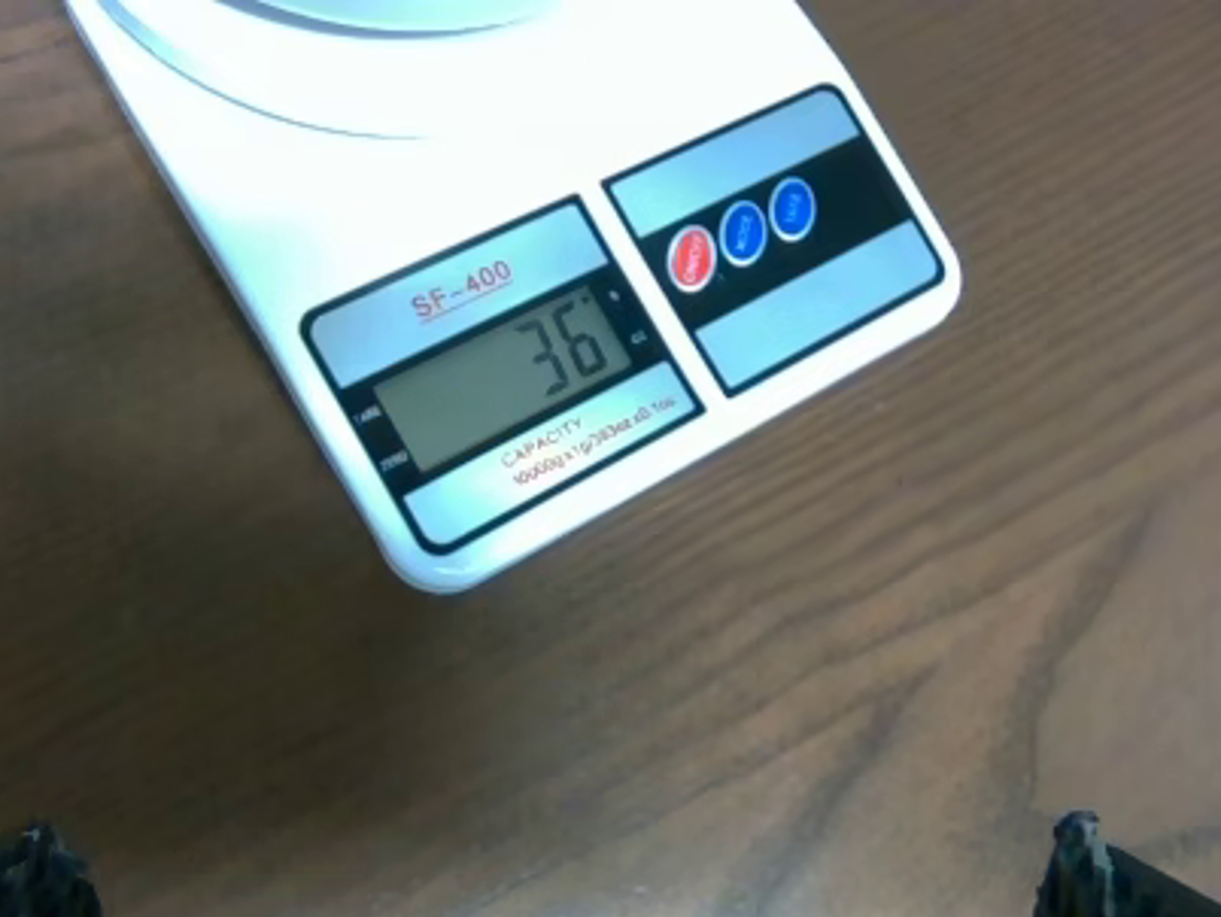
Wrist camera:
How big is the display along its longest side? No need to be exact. around 50 mm
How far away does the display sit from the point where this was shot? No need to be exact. around 205 mm
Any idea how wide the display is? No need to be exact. around 20 mm
